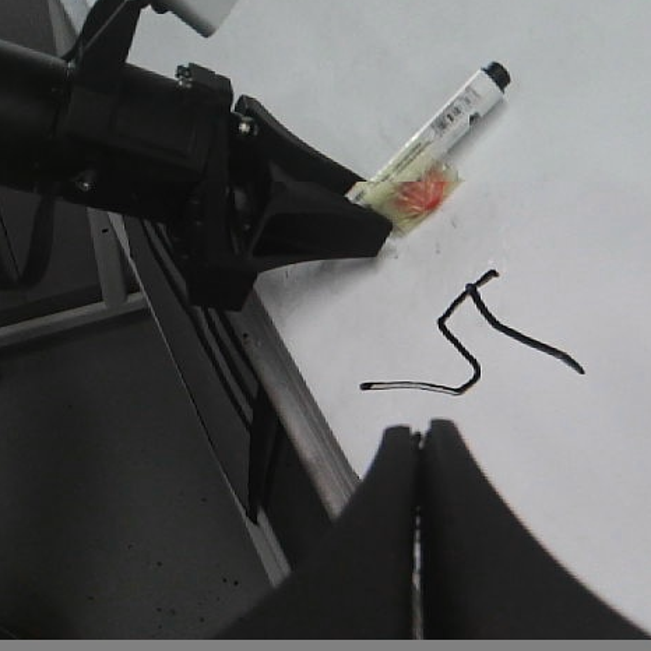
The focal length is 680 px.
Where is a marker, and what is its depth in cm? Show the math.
Location: (481, 92)
Opposite edges: (364, 204), (507, 71)
Span in the image = √((507 - 364)² + (204 - 71)²) = 195 px
Physical span ≈ 9.4 cm
Distance = focal length · physical span / span in the image = 680 · 9.4 / 195 = 32.8 cm
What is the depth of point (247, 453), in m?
0.365
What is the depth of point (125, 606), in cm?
106.3
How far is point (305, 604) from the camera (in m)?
0.066
